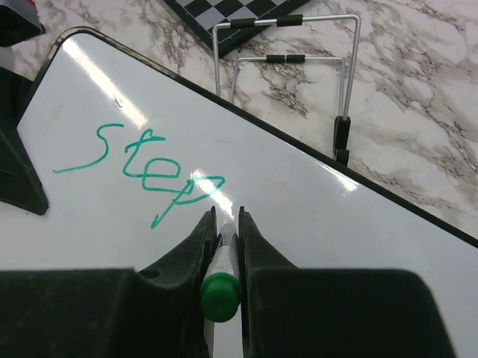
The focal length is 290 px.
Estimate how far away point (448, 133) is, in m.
0.346
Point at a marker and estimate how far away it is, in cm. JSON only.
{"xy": [221, 290], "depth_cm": 7.6}
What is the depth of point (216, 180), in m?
0.228
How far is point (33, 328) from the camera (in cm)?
3.0
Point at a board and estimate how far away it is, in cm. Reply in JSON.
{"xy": [103, 104], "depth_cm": 23.8}
